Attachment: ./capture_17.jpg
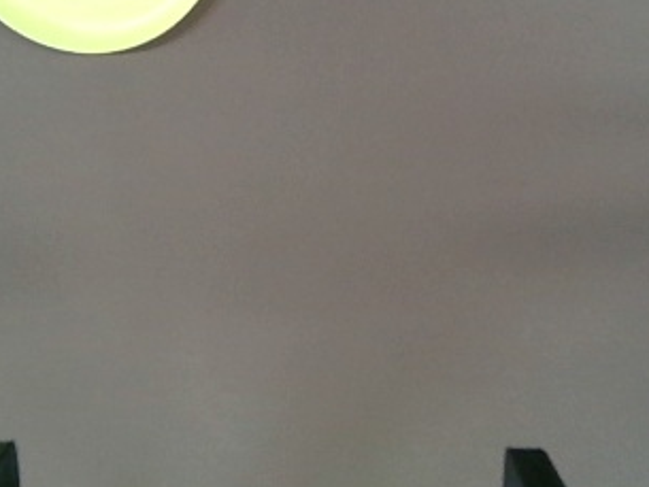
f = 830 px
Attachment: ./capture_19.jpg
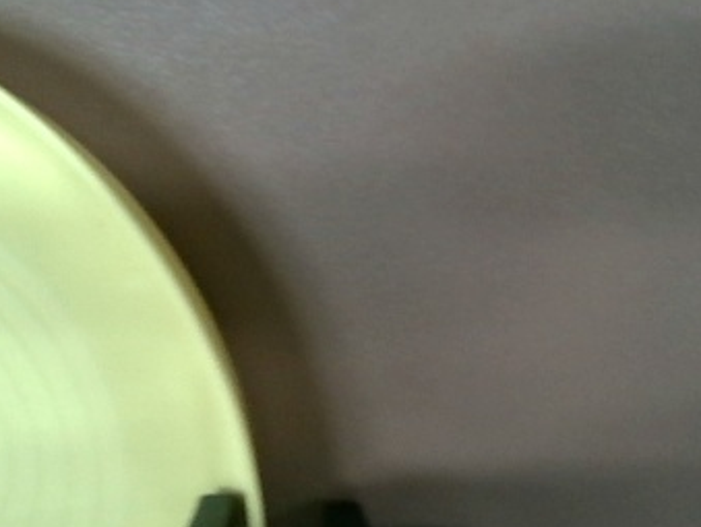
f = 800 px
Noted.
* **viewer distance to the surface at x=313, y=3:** 13.3cm
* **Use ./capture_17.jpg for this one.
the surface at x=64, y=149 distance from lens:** 60.1cm
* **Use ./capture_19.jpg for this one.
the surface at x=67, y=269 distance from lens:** 15.0cm
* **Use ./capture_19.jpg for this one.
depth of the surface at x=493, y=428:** 14.6cm
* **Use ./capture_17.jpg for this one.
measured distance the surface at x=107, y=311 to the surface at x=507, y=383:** 32.5cm
